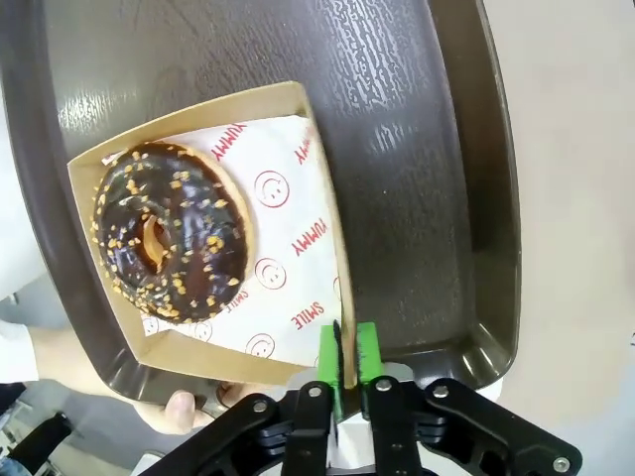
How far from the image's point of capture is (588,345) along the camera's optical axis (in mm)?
458

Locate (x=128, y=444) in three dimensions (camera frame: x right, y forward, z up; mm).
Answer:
(-1141, 1805, -1245)

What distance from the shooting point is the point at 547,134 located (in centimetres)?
36.5

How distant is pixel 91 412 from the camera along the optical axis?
1.741 metres

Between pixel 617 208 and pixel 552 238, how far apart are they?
0.419 ft

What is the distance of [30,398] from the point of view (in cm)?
179.2

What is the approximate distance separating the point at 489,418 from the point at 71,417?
2.590 meters

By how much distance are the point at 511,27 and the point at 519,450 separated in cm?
44.2

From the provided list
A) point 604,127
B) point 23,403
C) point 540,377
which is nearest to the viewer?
point 604,127

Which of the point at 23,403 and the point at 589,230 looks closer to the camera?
the point at 589,230

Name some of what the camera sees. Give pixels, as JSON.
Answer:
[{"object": "choc donut", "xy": [172, 229]}]

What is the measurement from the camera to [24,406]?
72.19 inches

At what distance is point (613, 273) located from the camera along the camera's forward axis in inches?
16.25

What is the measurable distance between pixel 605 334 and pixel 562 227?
24.0 cm

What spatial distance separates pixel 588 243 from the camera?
15.95 inches

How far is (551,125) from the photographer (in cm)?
36.0

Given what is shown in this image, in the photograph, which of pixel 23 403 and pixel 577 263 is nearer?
pixel 577 263

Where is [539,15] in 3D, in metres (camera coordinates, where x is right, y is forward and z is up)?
(0.280, 0.313, 0.282)
